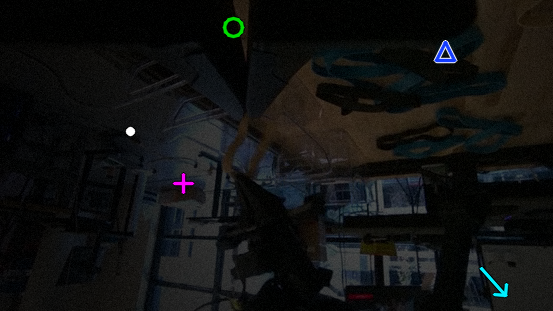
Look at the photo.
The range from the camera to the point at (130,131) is 285.3 cm.
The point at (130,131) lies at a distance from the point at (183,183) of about 212.0 cm.
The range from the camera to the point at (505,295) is 221.5 cm.
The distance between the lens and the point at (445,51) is 30.0 cm.
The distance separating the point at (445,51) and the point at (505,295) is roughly 282.9 cm.
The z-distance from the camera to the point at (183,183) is 484.2 cm.
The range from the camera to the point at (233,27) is 8.2 cm.
